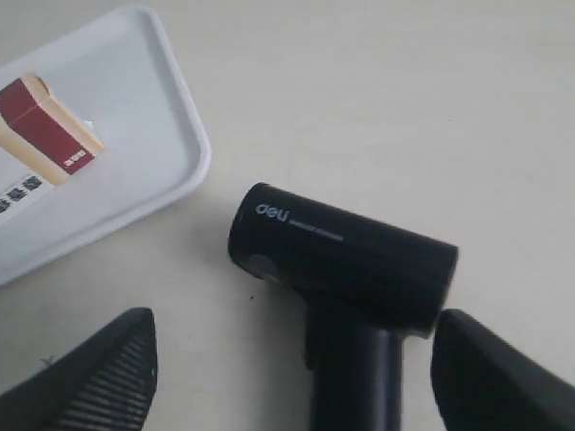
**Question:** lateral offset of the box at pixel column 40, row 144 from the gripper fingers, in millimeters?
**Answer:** 152 to the left

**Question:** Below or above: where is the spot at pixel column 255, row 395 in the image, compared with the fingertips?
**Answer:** below

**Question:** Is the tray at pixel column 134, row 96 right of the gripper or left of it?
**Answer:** left

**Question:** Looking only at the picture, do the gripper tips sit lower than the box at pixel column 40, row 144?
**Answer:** yes

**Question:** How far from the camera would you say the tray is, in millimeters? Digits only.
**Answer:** 340

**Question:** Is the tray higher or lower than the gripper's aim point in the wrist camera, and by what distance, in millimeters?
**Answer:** 32 up

